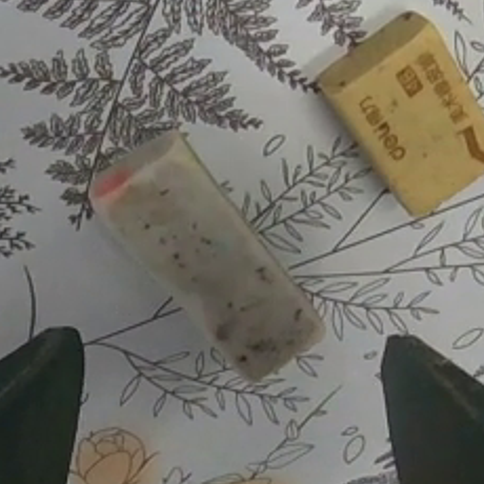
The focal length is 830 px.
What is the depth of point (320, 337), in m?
0.172
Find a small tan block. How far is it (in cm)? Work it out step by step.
Location: (411, 110)
Edge pixels: (367, 43), (466, 184)
Size in pixels = sqrt((466 - 367)^2 + (184 - 43)^2) = 172 px
Actual size ≈ 3.3 cm
Depth = focal length * actual size / size in pixels = 830 * 3.3 / 172 = 15.9 cm
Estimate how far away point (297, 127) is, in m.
0.160
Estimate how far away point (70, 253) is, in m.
0.163
